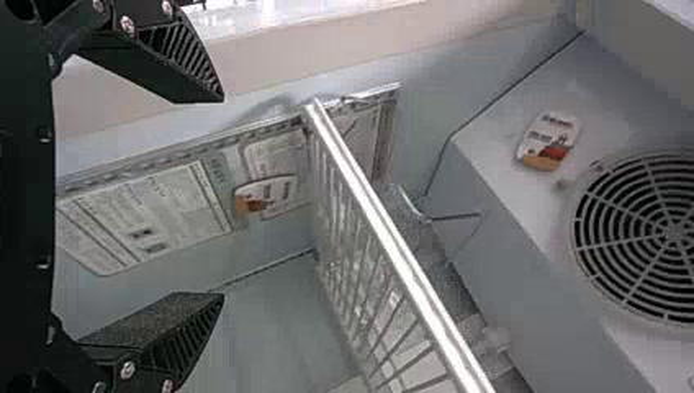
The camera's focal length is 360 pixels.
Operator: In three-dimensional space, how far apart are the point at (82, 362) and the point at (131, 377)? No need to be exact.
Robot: 3 centimetres
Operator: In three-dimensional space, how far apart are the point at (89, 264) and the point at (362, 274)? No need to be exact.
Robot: 27 centimetres
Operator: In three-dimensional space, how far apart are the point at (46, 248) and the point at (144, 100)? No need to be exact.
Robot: 20 centimetres
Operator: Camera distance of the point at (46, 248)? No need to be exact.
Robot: 8 centimetres
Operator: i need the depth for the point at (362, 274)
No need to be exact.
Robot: 33 centimetres
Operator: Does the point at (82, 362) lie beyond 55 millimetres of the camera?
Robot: yes
